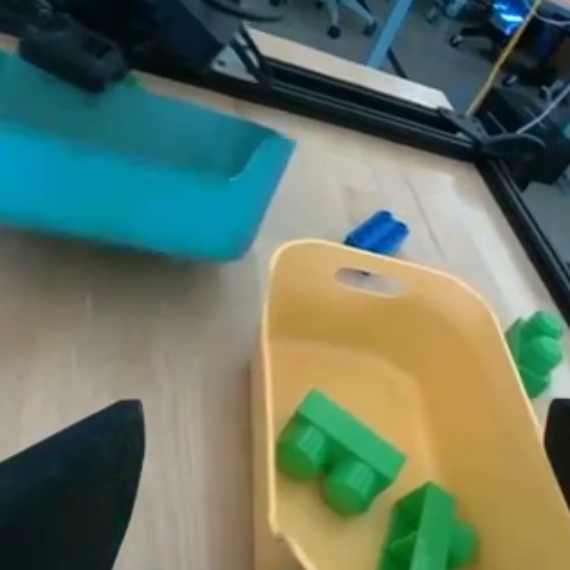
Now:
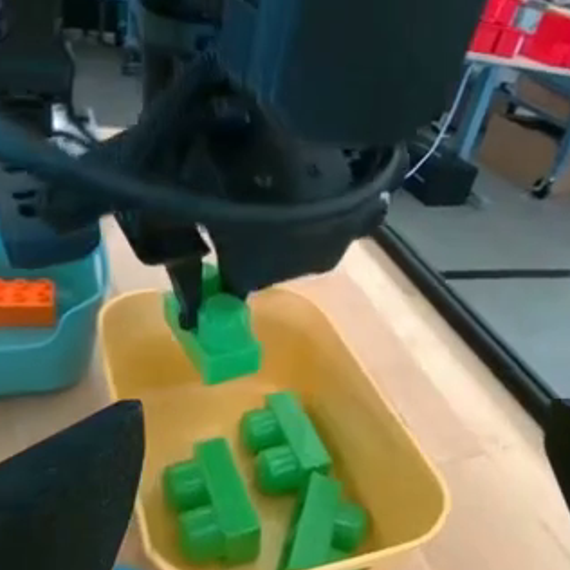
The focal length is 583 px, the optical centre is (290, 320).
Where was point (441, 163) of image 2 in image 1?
[543, 135]
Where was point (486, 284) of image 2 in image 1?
hidden
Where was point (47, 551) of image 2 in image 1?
on the gripper
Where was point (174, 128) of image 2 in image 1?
moved
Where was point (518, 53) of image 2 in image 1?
out of view
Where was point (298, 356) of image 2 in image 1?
[438, 354]
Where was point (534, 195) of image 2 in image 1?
out of view
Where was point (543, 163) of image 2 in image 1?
out of view
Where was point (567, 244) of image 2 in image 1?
out of view
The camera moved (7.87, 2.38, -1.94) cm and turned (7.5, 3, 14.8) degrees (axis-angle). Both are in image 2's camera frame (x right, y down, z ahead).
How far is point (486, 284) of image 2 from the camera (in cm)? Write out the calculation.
Same point in image 1: hidden, so can't triangulate
Depth by eye ≈ 245.6 cm
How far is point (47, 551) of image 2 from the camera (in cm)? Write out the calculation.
Same point in image 1: it moves with the camera, so can't triangulate
Depth by eye ≈ 7.2 cm
